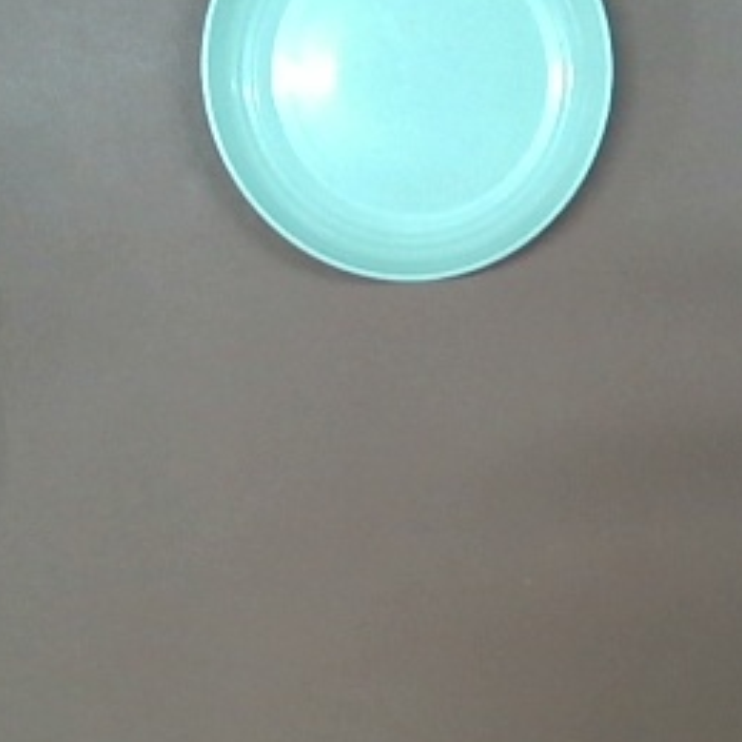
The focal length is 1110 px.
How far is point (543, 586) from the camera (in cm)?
63.3
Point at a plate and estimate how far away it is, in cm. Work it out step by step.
Position in the image: (409, 52)
Edges: (204, 67), (612, 67)
Size in the image = 612 - 204 = 408 px
True size ~ 19.8 cm
Distance = focal length * true size / size in the image = 1110 * 19.8 / 408 = 53.9 cm
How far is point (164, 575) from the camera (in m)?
0.623
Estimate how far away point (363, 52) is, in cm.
54.9
